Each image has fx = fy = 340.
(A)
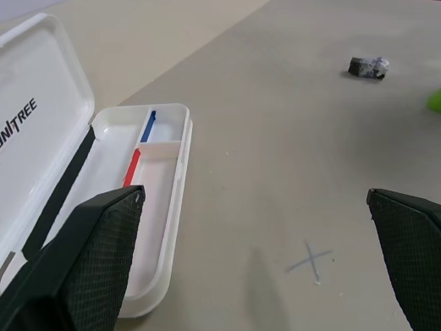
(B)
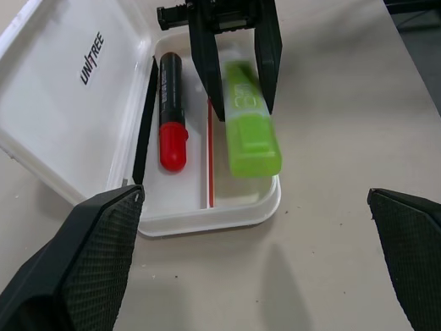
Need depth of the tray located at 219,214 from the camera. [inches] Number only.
6.8

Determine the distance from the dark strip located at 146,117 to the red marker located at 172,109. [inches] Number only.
0.9

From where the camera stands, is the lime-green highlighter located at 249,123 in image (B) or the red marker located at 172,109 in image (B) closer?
lime-green highlighter

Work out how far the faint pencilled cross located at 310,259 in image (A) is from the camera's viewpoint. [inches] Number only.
7.6

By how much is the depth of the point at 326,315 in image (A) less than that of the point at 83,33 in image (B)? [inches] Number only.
1.5

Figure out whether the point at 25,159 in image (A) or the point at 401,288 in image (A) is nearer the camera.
point at 401,288 in image (A)

